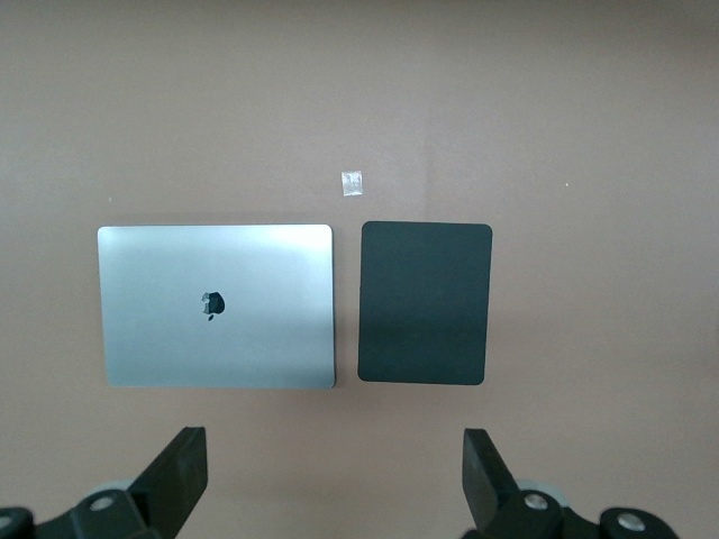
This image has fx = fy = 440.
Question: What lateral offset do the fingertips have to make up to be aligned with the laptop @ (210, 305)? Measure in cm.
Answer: Left: 18.8 centimetres.

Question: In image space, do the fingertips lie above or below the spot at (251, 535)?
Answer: Above.

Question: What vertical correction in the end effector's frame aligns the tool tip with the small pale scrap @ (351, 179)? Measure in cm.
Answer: Up: 14.7 centimetres.

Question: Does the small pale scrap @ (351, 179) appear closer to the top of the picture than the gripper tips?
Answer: Yes.

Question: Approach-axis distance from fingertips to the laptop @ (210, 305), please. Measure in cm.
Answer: 39.8 centimetres.

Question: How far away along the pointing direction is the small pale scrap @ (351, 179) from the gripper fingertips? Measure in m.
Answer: 0.395 metres.

